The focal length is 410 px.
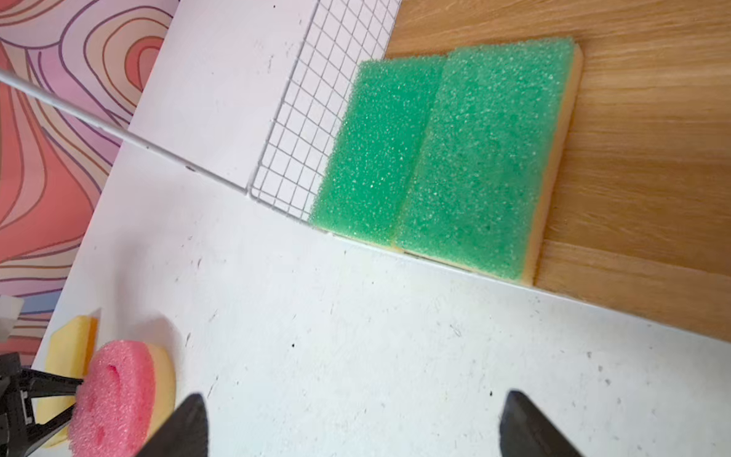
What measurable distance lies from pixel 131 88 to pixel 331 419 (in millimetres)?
613

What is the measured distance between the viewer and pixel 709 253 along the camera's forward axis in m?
0.17

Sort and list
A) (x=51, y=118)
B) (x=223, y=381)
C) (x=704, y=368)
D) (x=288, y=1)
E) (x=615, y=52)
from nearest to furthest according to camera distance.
(x=704, y=368) < (x=615, y=52) < (x=223, y=381) < (x=288, y=1) < (x=51, y=118)

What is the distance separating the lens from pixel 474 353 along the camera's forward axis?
226mm

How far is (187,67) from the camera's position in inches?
21.07

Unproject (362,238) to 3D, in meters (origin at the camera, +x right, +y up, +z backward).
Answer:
(-0.002, -0.004, -0.251)

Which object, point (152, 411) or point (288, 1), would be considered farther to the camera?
point (288, 1)

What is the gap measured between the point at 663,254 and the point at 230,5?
0.54 metres

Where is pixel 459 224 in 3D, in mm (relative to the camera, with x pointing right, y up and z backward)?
(47, 3, -212)

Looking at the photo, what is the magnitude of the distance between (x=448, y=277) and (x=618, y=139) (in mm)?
108

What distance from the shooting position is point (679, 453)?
17.2cm

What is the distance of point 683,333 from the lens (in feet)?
0.59

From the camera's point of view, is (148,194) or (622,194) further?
(148,194)

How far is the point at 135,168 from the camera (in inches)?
21.39

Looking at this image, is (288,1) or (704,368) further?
(288,1)

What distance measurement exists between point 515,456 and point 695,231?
0.447ft

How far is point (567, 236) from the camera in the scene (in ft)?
0.66

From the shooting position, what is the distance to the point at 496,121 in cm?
21.4

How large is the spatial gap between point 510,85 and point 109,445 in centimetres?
39.4

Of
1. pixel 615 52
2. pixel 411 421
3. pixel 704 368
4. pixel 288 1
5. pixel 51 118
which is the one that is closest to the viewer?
pixel 704 368

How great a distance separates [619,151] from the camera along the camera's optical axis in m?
0.20

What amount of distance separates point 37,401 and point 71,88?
415mm

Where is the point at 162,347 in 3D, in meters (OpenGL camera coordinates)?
(-0.192, -0.102, -0.396)
